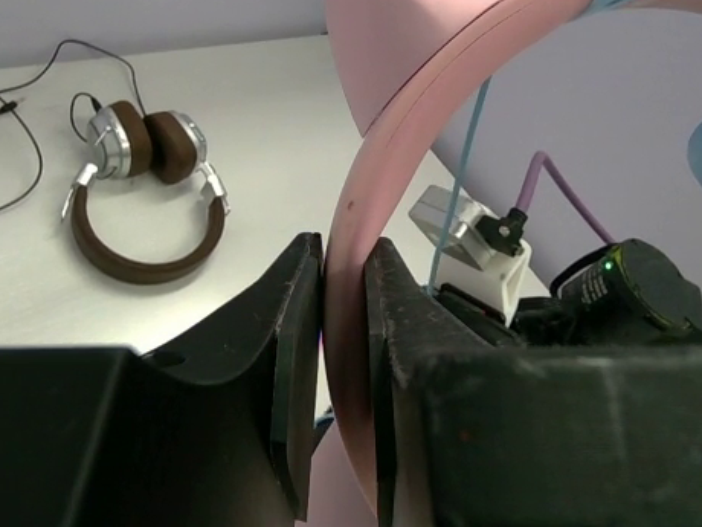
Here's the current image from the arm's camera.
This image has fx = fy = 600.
If you set aside whichever of the headphones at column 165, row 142 and the pink headband is farther from the camera, is the pink headband what remains?
yes

To put the headphones on the opposite side of the pink headband in the camera's view, should it be moved right or left?
right

If an ultrasonic sensor beside the lens pinged both, which echo would return first: the pink headband or the headphones?
the pink headband

If the pink headband and the headphones swapped places, on which side of the headphones would the pink headband then be in the image, right or left?
left

